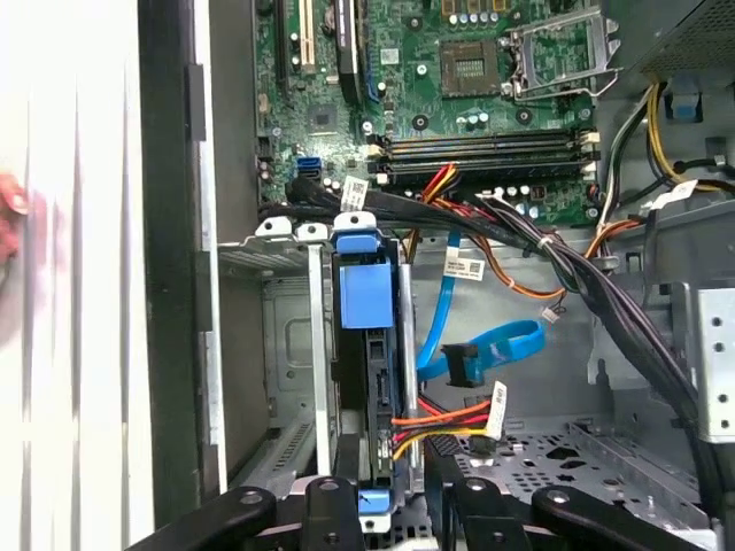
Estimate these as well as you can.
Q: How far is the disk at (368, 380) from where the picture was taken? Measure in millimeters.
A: About 192 millimeters.
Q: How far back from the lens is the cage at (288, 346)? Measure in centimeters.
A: 34.4 centimeters.
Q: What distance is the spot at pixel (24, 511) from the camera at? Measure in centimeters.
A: 35.4 centimeters or so.
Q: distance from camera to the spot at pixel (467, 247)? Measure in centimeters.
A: About 30.3 centimeters.
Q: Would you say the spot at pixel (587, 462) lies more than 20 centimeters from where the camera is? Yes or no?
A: yes
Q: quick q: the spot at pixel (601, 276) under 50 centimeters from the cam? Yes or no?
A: yes
